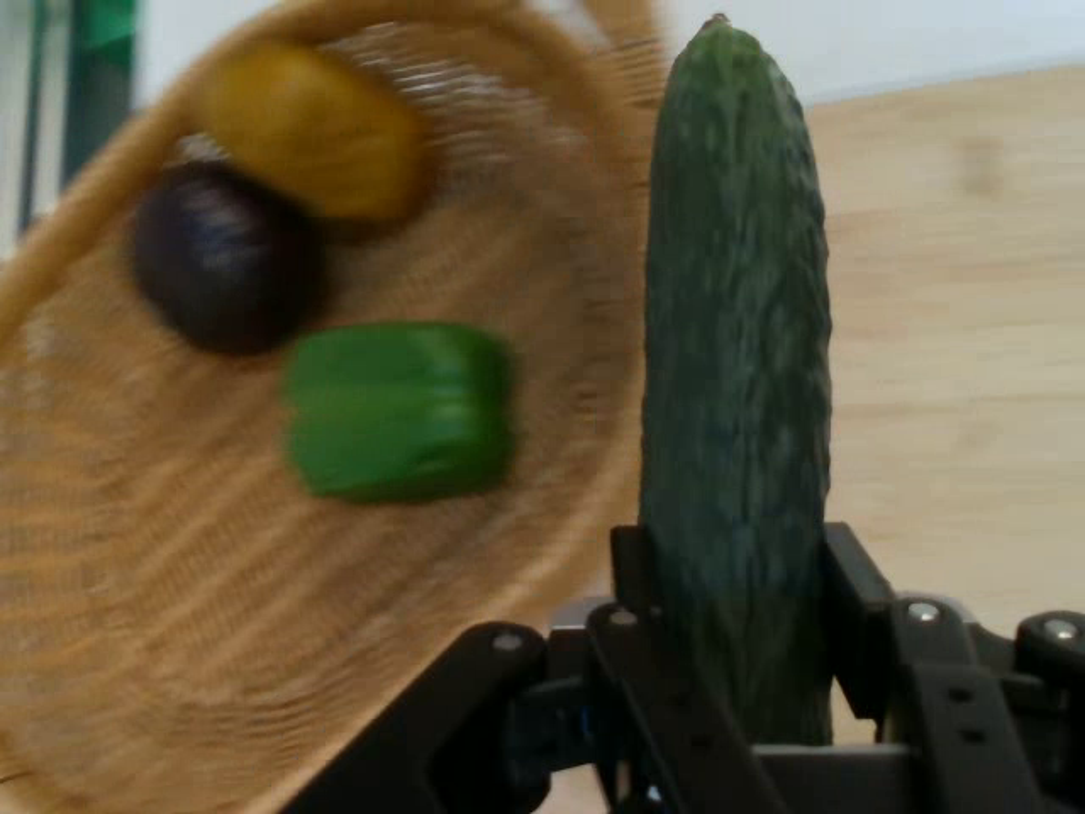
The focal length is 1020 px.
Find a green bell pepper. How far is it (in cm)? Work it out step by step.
Position in the image: (397, 412)
Edges: (291, 415), (511, 409)
Span in pixels = √((511 - 291)² + (415 - 409)²) = 220 px
Actual span ≈ 8.1 cm
Depth = focal length × actual span / span in pixels = 1020 × 8.1 / 220 = 37.6 cm
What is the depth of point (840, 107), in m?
0.39
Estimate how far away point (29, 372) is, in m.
0.47
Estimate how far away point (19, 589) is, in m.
0.46
